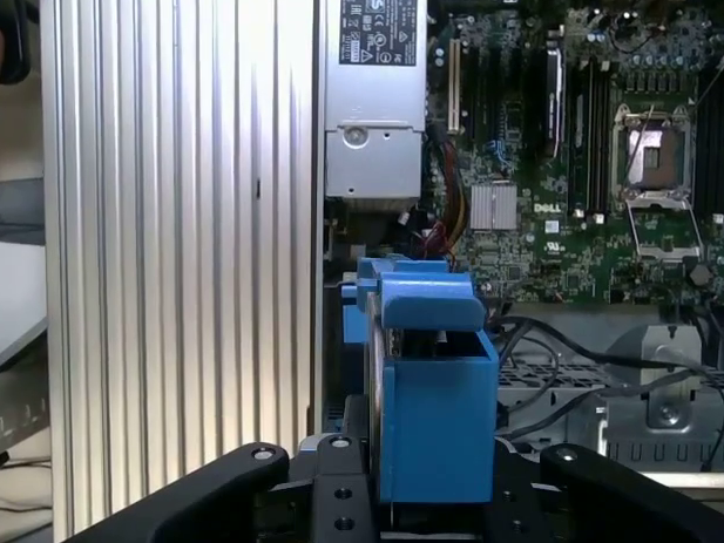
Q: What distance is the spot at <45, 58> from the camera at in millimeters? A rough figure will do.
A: about 467 mm
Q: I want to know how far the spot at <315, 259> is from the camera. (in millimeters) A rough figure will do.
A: about 305 mm
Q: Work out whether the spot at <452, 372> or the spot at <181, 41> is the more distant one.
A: the spot at <181, 41>
